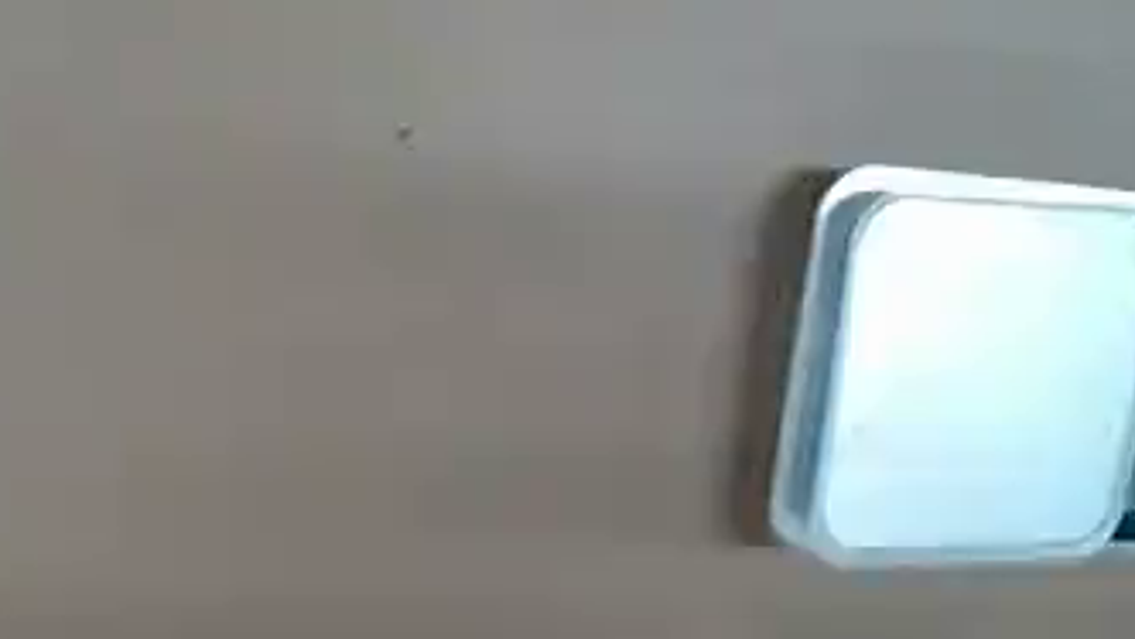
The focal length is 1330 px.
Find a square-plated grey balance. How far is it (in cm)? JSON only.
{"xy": [993, 367], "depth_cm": 50.4}
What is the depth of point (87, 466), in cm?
46.4
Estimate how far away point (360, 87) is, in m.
0.452
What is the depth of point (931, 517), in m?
0.516
